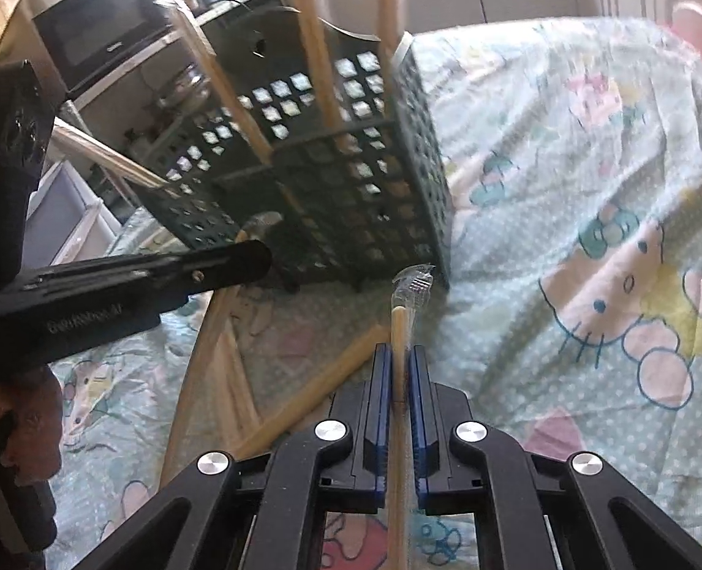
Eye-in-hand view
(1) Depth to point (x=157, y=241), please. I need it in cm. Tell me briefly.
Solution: 39.0 centimetres from the camera.
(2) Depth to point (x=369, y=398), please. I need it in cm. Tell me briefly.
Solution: 9.7 centimetres from the camera.
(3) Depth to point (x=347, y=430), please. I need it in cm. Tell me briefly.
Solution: 8.1 centimetres from the camera.
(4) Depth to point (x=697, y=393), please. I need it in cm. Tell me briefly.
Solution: 11.1 centimetres from the camera.
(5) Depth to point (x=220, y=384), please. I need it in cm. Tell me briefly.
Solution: 22.9 centimetres from the camera.
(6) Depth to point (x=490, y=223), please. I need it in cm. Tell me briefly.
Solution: 22.3 centimetres from the camera.
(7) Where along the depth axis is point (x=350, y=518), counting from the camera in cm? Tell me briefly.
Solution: About 15.0 centimetres.
